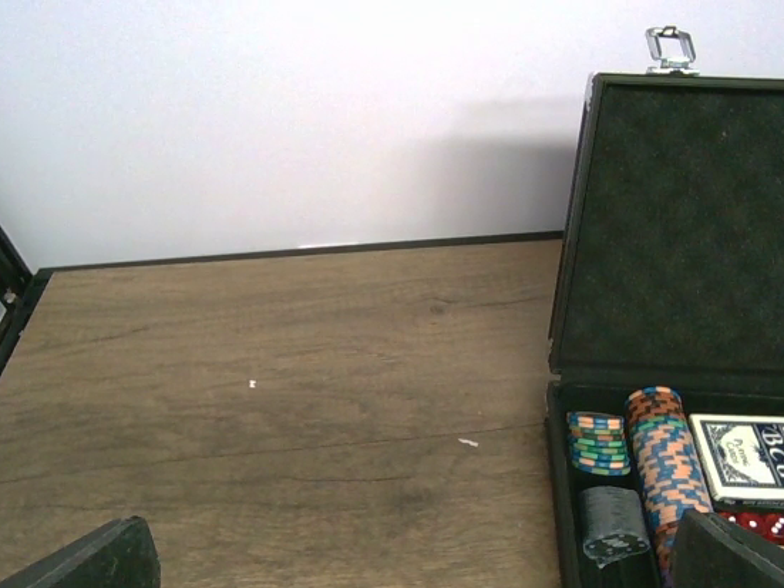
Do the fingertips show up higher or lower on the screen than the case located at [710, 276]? lower
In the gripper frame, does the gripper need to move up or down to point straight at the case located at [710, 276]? down
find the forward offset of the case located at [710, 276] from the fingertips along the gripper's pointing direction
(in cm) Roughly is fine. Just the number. 30
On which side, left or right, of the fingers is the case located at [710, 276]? right
